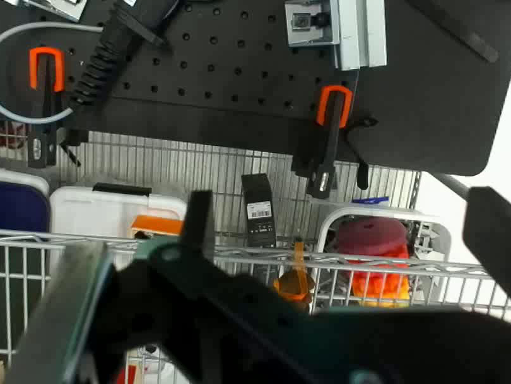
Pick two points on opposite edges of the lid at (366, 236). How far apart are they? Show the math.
Physical span ≈ 15.1 cm
Endpoints: (336, 236), (405, 236)
Span in the image = 405 - 336 = 69 px
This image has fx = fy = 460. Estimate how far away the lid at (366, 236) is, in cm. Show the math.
Distance = focal length * physical span / span in the image = 460 * 15.1 / 69 = 100.7 cm
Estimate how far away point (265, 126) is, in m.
0.46
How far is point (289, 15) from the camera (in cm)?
41.7
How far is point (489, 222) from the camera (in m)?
0.14
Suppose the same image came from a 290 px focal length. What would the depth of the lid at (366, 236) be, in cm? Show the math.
Distance = focal length * physical span / span in the image = 290 * 15.1 / 69 = 63.5 cm
